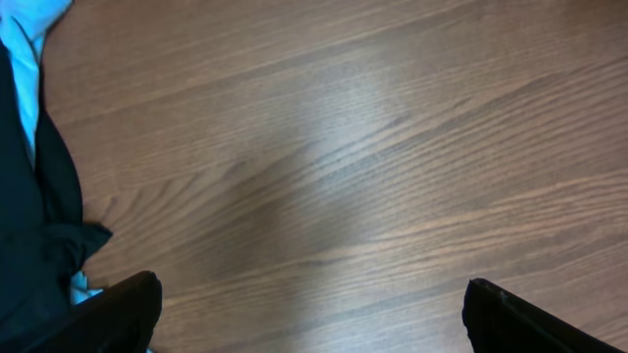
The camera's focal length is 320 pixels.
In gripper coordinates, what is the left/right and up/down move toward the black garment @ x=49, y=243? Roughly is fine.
26 cm to the left; 12 cm down.
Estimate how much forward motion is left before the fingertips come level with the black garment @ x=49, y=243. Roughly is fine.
18 cm.
